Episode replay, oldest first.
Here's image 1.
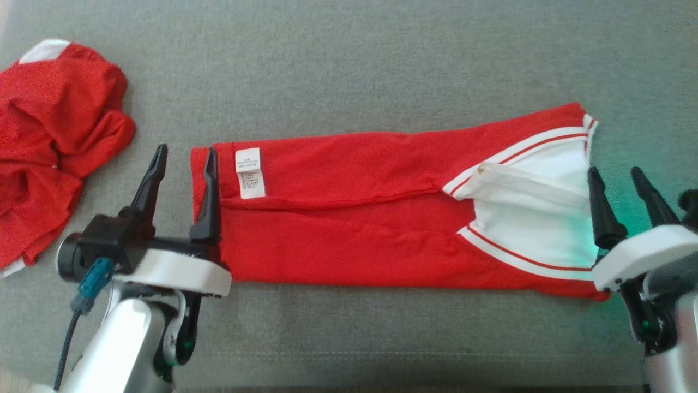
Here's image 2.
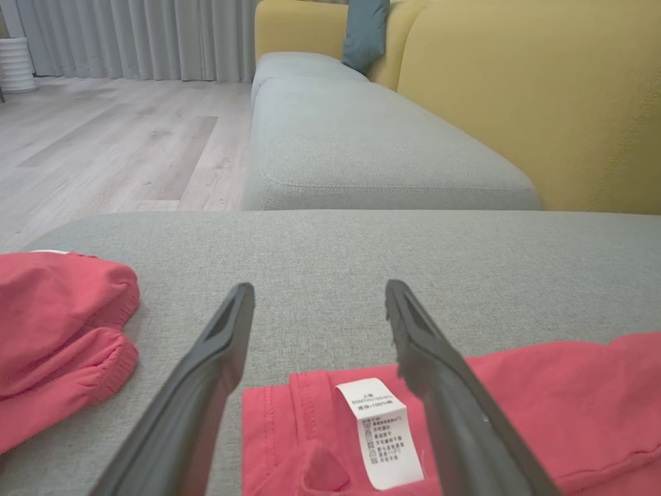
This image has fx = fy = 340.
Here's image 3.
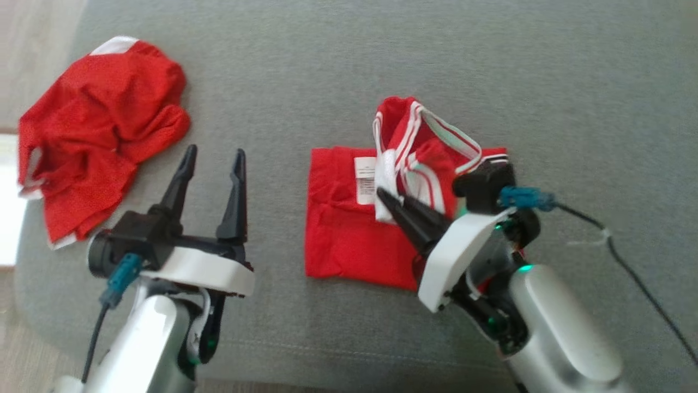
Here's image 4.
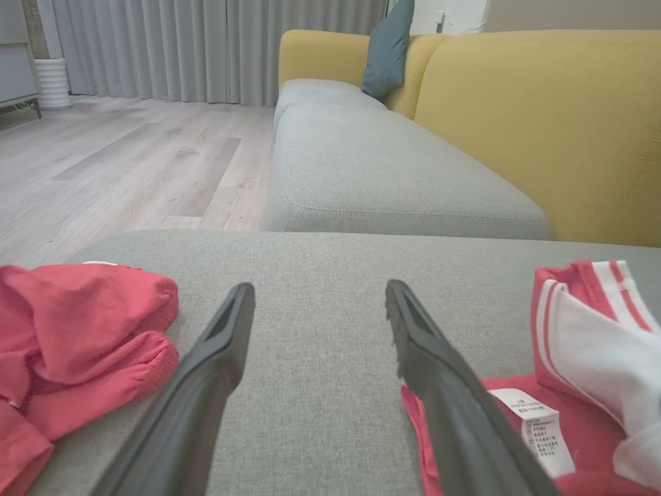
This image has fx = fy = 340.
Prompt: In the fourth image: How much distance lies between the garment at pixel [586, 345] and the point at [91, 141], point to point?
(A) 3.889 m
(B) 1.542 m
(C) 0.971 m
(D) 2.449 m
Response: D

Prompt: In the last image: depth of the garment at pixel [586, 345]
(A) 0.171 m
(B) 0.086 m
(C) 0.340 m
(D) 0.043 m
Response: A

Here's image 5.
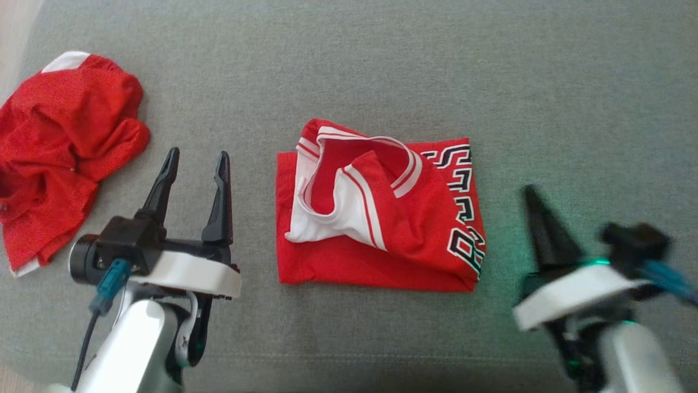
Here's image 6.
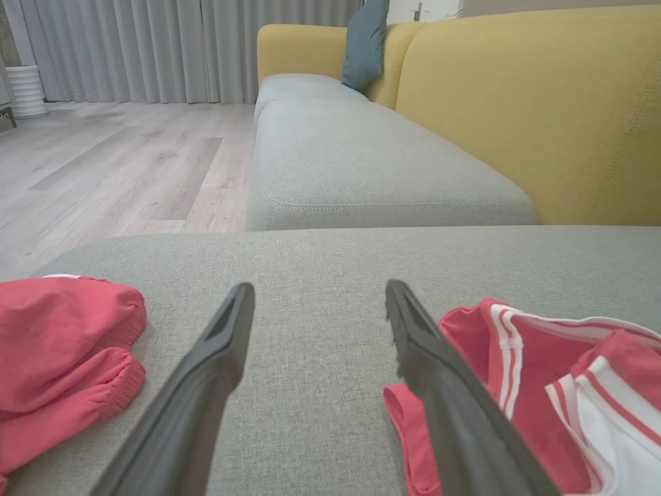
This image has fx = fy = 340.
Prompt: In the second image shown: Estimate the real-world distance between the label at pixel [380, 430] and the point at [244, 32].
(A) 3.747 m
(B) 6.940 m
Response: A

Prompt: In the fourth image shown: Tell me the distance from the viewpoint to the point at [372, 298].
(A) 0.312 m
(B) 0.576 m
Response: A

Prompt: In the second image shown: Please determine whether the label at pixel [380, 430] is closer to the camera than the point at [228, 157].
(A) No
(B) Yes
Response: B

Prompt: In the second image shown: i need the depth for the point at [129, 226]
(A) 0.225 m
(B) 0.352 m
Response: B

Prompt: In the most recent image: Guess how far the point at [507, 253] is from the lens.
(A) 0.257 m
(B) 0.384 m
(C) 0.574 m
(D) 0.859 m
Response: B

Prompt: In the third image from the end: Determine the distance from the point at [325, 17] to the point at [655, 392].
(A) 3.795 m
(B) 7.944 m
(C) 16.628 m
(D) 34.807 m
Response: A

